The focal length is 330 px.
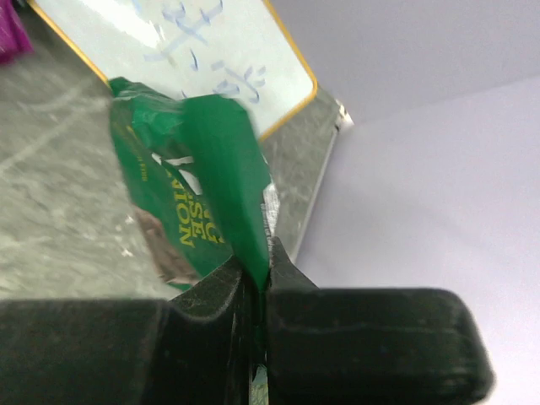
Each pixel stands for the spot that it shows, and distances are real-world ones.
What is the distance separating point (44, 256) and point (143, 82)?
22.8cm

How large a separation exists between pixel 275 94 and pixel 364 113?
29.9 cm

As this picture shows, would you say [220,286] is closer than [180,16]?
Yes

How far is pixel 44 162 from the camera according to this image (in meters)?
0.365

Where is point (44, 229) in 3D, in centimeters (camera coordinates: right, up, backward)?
(-25.6, -3.2, -36.2)

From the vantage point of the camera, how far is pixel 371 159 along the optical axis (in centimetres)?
62.6

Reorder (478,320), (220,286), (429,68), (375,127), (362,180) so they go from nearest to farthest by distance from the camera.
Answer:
(220,286) → (478,320) → (429,68) → (362,180) → (375,127)

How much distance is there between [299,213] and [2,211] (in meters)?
0.421

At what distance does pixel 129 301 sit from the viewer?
34mm

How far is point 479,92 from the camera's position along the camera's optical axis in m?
0.526

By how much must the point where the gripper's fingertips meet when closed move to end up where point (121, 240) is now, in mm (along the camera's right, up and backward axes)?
(-190, -34, -263)

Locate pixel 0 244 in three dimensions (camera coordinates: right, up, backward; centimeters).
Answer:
(-28.5, -4.6, -33.9)

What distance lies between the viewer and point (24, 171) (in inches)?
13.92

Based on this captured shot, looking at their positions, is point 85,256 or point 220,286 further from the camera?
point 85,256

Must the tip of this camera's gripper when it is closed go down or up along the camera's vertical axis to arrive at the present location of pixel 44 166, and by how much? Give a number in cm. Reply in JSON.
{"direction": "up", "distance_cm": 5.4}

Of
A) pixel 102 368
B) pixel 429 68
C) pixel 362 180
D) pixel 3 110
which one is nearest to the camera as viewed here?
pixel 102 368

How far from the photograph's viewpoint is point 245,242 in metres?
0.108

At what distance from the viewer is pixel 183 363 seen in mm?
35

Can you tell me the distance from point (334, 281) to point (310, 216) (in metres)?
0.159

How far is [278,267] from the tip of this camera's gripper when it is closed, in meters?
0.049

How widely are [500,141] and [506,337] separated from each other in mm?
262

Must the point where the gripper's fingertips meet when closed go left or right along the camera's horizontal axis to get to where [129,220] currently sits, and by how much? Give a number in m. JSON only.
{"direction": "left", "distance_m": 0.183}

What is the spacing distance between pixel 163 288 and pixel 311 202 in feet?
1.036

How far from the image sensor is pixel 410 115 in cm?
60.9

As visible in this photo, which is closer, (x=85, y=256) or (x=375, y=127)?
(x=85, y=256)

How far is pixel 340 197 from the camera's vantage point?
2.091ft

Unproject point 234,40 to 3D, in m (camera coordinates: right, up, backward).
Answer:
(-0.051, 0.197, -0.407)
